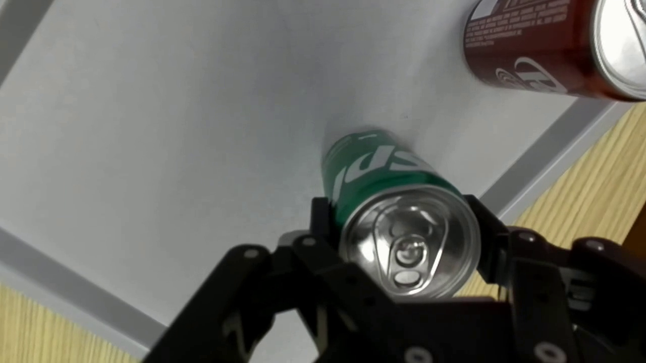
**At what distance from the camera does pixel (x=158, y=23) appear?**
Around 20.4 cm

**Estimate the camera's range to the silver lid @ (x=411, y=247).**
Around 14.2 cm

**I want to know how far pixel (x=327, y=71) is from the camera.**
Around 21.6 cm

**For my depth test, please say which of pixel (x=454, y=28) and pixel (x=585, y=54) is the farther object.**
Pixel (x=454, y=28)

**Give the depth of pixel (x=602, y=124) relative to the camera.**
Around 22.3 cm

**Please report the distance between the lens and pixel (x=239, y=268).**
Around 10.8 cm

